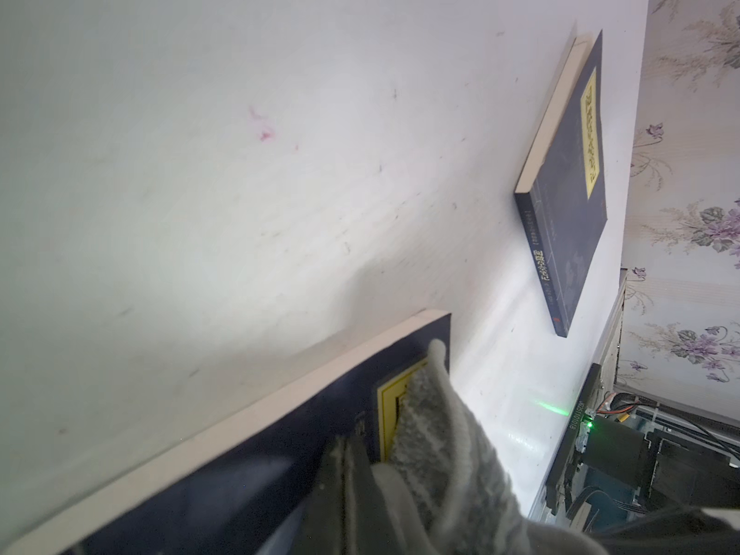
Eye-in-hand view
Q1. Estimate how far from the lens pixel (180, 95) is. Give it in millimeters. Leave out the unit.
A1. 60

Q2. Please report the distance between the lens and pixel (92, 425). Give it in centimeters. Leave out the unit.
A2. 5.7

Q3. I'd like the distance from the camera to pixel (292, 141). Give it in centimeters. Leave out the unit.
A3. 7.8

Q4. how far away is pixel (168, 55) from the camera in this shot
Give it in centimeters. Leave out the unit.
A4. 5.7

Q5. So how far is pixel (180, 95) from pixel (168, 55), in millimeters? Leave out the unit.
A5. 7

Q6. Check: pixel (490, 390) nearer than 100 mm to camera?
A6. No.

